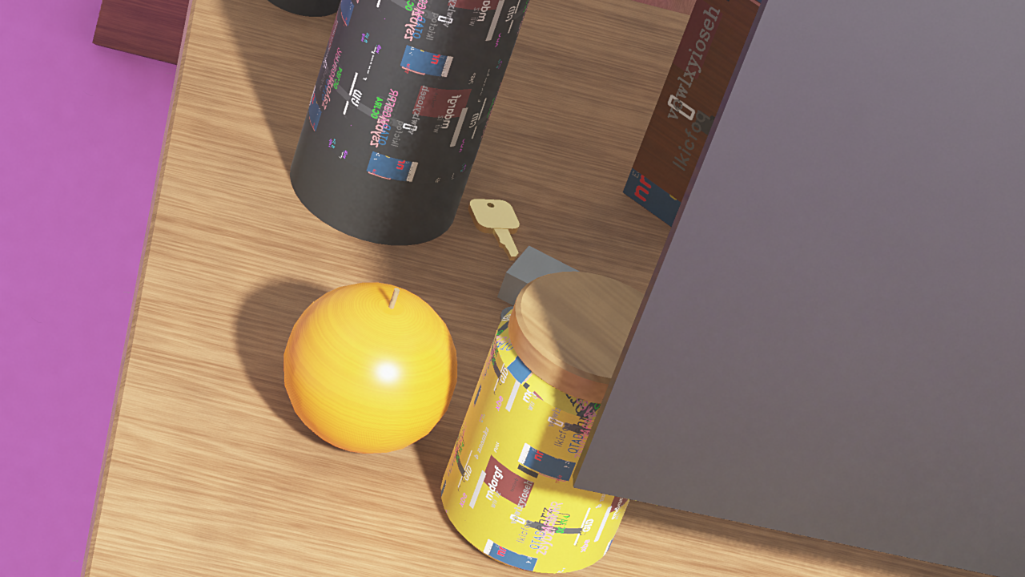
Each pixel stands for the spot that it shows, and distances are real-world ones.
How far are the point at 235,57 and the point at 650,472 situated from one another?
0.448m

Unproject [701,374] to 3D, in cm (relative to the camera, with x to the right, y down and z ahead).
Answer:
(7.8, 3.5, 129.4)

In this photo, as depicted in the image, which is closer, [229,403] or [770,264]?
[770,264]

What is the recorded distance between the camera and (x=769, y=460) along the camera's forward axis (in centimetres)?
132.3

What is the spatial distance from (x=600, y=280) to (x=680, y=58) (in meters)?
0.250

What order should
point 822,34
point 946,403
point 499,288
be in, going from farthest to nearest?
point 499,288 > point 946,403 > point 822,34

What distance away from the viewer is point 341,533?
4.599 ft

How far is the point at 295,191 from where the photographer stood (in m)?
1.590

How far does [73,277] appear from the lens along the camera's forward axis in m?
2.805

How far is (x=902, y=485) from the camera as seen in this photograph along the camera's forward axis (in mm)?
1333

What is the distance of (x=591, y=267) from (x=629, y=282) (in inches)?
0.83

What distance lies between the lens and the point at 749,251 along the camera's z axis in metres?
1.256

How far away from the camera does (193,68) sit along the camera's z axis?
1651 millimetres

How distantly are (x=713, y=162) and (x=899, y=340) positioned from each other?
0.120 m

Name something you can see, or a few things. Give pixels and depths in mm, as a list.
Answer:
- key [496,222]: 1614 mm

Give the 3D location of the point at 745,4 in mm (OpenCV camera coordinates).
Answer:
(117, -143, 1583)

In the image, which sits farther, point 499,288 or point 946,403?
point 499,288

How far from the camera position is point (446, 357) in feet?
4.665
